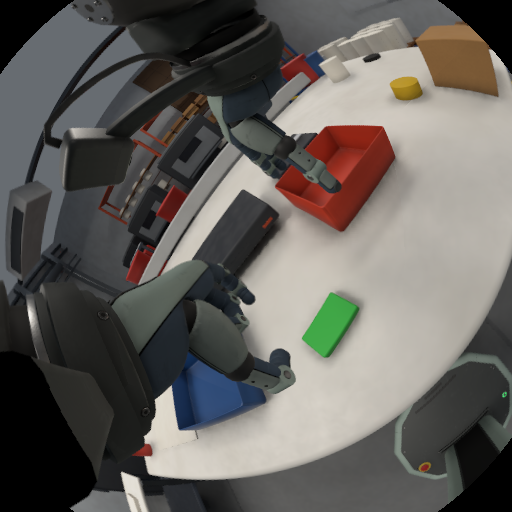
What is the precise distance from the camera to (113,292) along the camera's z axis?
5743 millimetres

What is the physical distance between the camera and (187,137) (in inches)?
145.63

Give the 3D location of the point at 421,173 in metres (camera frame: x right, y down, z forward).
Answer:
(0.304, -0.151, 0.229)

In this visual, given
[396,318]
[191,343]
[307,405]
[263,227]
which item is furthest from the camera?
[263,227]

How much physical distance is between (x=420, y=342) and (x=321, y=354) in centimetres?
14.3

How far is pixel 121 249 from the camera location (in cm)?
642.4

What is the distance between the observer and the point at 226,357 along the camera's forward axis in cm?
7.6

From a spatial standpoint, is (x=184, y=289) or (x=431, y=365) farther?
(x=431, y=365)

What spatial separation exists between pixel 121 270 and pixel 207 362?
895.7 cm

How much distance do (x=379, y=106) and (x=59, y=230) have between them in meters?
9.65

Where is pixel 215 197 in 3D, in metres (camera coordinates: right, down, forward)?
(-0.230, -0.332, 1.022)

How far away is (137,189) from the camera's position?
4751mm

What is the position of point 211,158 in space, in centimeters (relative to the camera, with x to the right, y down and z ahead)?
(-110.5, -242.1, 418.4)

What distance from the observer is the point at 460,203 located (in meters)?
0.16

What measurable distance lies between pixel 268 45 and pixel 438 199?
0.33 metres

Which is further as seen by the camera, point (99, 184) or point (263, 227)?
point (263, 227)

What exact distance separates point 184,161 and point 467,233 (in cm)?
486.3

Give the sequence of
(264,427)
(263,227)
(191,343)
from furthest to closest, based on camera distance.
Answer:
(263,227) → (264,427) → (191,343)

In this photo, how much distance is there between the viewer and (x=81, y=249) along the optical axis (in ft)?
18.36

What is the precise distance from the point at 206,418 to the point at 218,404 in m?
0.07

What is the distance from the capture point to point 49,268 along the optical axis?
389.3cm

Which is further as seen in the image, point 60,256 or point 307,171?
point 60,256

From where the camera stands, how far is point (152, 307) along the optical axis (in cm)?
6.0
